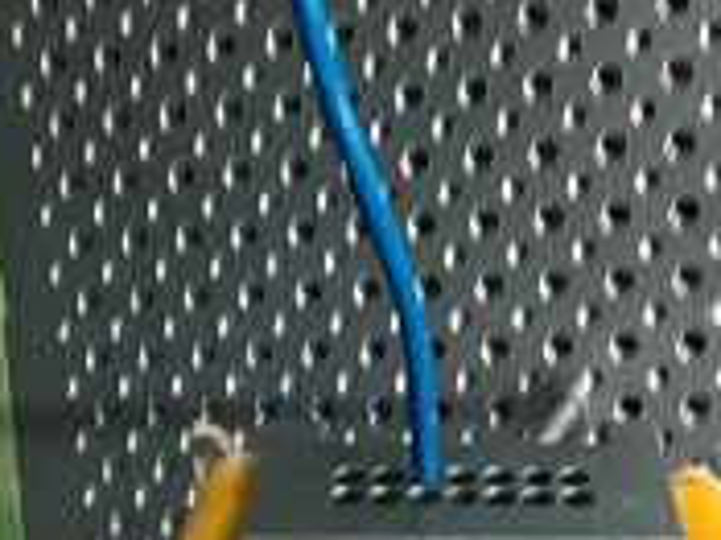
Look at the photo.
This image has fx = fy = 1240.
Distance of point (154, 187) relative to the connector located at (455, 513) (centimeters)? approximately 31.1 cm
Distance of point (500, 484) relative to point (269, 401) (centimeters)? approximately 29.7 cm
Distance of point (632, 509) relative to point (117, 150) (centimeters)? approximately 32.4 cm
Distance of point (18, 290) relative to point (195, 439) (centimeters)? approximately 8.1 cm
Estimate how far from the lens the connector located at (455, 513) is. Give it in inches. approximately 4.4 in
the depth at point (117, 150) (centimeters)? approximately 41.3 cm
